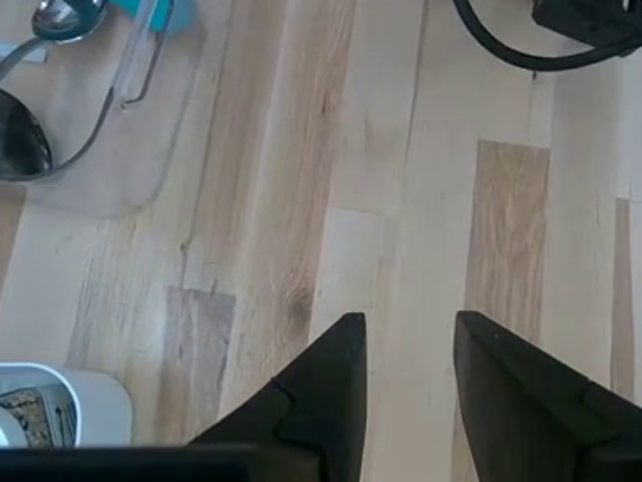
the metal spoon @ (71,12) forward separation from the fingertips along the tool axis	247 millimetres
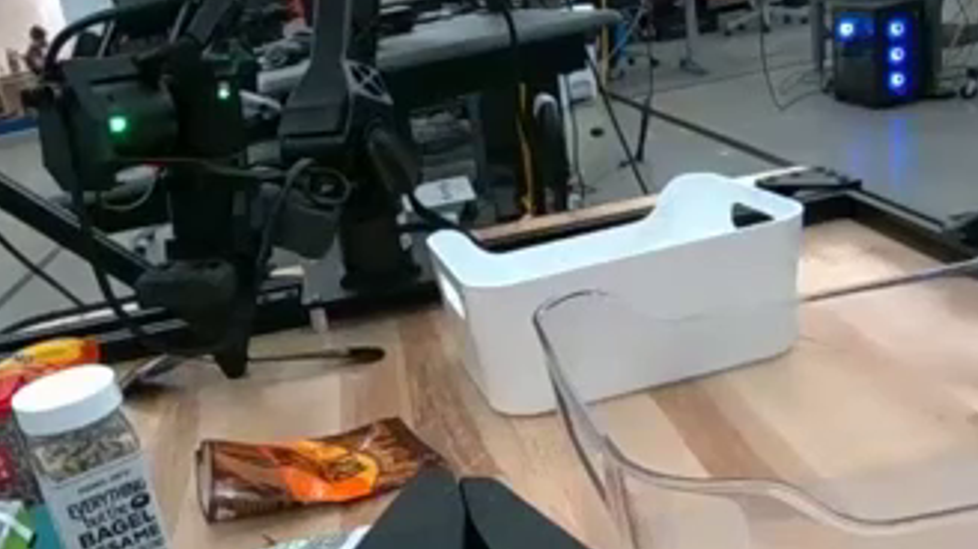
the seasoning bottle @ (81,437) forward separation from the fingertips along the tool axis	272 millimetres
